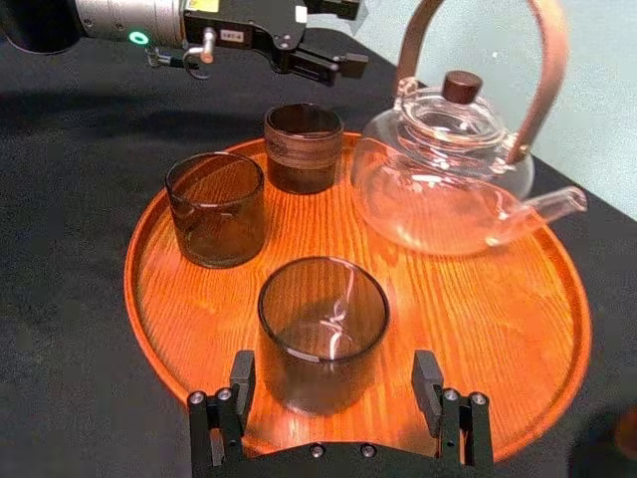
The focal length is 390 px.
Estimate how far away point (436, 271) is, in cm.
30.2
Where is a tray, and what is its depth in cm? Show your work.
Pixel: (501, 314)
Endpoints: (124, 288), (587, 301)
Size in the image = √((587 - 124)² + (301 - 288)²) = 463 px
Actual size ≈ 31.0 cm
Depth = focal length × actual size / size in the image = 390 × 31.0 / 463 = 26.1 cm
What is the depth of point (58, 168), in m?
0.371
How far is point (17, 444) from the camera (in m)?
0.194
